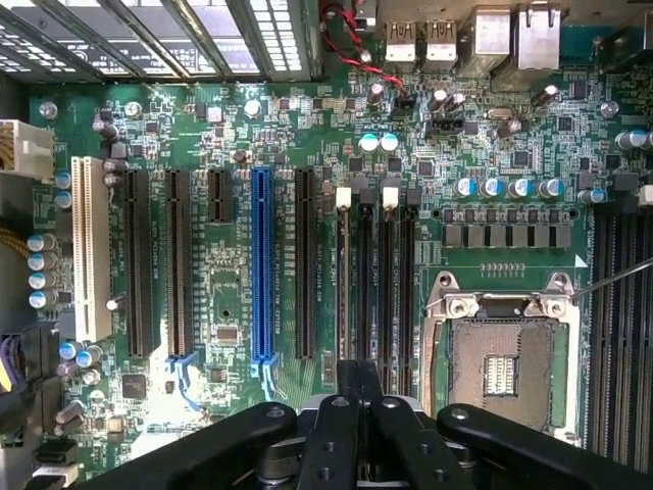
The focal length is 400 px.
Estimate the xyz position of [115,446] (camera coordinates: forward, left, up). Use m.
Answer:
(0.203, 0.107, -0.100)

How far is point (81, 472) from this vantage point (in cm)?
20.3

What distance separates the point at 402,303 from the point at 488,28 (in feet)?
0.407

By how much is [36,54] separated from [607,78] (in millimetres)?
256

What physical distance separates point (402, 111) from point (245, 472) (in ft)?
0.506

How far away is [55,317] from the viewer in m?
0.198

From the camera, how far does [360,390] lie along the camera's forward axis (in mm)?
125

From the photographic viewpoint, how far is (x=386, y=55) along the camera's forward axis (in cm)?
17.5

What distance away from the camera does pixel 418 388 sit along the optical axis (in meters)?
0.197

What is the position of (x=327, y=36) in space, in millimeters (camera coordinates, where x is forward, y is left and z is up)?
(174, -1, 93)

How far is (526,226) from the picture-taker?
7.39 inches

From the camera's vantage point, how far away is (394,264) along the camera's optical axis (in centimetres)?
19.3

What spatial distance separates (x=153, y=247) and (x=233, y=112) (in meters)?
0.076

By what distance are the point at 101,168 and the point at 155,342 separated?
0.087 metres

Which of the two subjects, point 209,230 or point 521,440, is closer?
point 521,440

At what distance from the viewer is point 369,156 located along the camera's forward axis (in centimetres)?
19.3

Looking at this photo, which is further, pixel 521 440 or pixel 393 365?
pixel 393 365

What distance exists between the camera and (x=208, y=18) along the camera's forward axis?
13.7 cm

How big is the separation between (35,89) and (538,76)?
0.233m

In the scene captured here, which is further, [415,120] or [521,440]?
[415,120]

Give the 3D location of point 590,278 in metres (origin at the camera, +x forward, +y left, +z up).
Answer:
(0.194, -0.129, -0.014)
